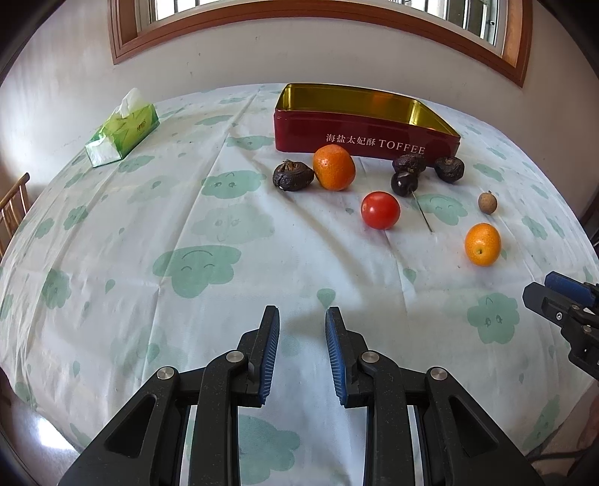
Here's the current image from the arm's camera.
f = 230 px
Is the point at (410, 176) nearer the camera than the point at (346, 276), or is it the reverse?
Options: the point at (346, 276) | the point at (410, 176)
the point at (346, 276)
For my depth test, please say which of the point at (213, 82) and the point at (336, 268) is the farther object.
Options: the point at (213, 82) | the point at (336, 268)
the point at (213, 82)
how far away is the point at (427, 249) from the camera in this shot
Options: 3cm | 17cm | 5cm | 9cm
17cm
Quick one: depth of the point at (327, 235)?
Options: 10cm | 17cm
17cm
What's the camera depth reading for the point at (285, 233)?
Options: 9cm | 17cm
17cm
